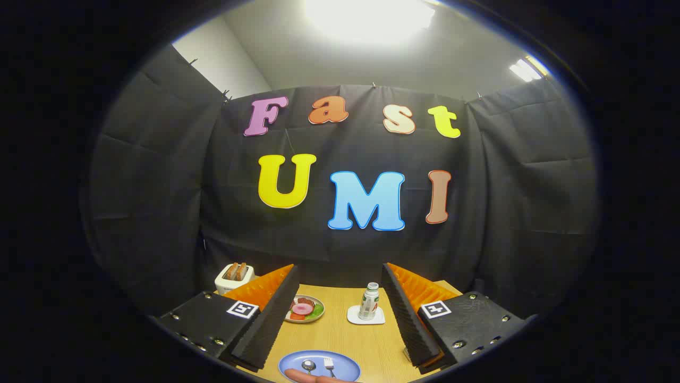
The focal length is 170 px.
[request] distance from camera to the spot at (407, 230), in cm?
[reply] 75.6cm.
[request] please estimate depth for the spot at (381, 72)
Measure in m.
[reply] 1.525m.
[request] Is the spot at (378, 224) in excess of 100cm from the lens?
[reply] No.
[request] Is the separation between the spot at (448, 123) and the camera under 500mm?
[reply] No.
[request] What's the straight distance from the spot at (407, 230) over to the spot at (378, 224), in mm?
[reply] 143mm.
